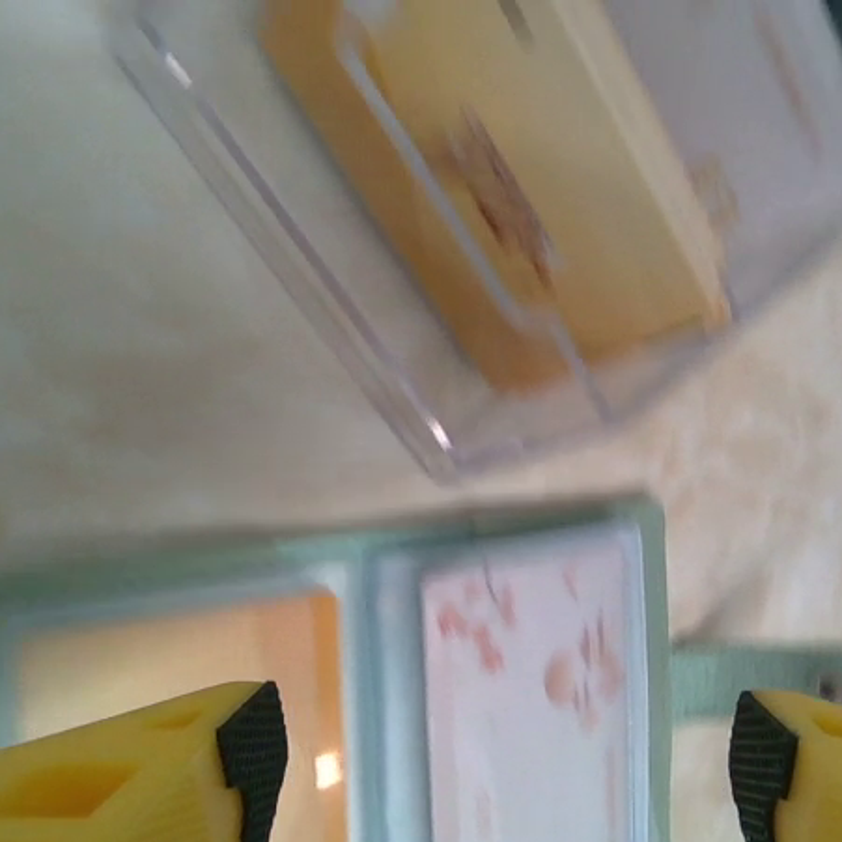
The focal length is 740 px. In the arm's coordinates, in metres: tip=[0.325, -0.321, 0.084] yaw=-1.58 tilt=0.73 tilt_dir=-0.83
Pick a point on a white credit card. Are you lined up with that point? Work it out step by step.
White credit card: pixel (529, 658)
Spot straight below the gripper: (332, 626)
Gap right in the picture ≈ 0.045 m
Gap up in the picture ≈ -0.012 m
Picture right, in the arm's axes = (cos(yaw), sin(yaw)) = (cos(-1.58), sin(-1.58)) = (-0.009, -1.000)
Picture up, in the arm's axes = (-sin(yaw), cos(yaw)) = (1.000, -0.009)
Move = gap right × picture right + gap up × picture up = 0.045 × (-0.009, -1.000) + (-0.012) × (1.000, -0.009) = (-0.012, -0.045) m
Goal = tip + move = (0.325, -0.321) + (-0.012, -0.045) = (0.313, -0.366) m
Distance to move = √((-0.012)² + (-0.045)²) = 0.047 m
Lined up (within 0.02 m)? 0.047 ≥ 0.02, so no
